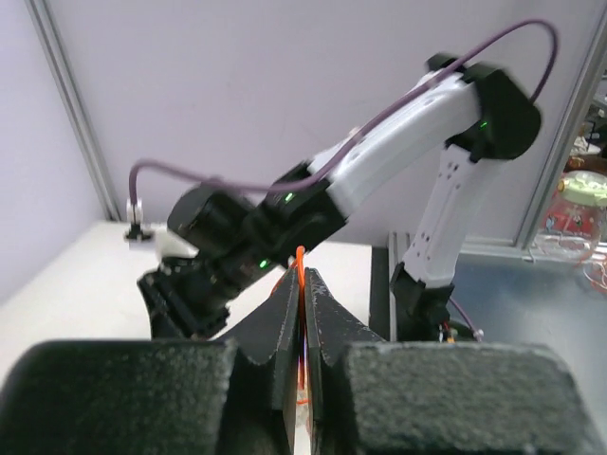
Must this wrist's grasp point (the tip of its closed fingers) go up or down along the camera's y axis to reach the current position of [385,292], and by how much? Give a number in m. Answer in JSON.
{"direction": "down", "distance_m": 0.099}

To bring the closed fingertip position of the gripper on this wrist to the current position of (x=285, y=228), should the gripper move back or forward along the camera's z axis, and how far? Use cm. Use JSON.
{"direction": "forward", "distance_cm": 21.6}

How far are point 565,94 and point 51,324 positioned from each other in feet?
3.329

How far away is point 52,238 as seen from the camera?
819 mm

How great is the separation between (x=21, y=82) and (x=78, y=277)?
15.54 inches

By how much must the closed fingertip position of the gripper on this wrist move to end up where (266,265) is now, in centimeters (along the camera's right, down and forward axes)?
(-3.8, 1.6, 23.3)

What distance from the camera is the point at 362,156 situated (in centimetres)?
37.0

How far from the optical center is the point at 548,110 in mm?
677

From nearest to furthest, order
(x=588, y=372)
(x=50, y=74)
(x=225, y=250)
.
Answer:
(x=225, y=250)
(x=588, y=372)
(x=50, y=74)

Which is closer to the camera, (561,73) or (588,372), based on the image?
(588,372)

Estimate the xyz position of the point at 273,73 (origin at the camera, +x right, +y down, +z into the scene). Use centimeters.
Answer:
(-6.4, -31.6, 73.2)

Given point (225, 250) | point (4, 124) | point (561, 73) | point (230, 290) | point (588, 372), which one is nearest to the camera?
point (225, 250)

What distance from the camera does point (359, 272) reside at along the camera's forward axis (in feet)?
2.565

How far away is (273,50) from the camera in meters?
0.708

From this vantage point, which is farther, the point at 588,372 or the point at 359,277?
the point at 359,277

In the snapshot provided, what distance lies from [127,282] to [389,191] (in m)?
0.591

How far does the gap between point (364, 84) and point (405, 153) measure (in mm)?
388

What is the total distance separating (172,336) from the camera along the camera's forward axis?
0.388m

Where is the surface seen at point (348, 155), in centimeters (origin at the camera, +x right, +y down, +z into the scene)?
(4.4, -7.9, 38.2)

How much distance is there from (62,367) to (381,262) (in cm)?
80.6

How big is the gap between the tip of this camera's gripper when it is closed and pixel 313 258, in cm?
67.4

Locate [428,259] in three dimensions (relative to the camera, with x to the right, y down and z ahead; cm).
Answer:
(16.7, 3.5, 50.9)

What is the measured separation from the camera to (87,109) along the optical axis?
846 mm

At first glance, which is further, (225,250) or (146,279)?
(146,279)

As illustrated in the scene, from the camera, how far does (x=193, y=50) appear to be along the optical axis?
0.733 m

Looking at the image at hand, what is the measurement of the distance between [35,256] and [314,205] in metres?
0.718

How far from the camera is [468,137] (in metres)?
0.412
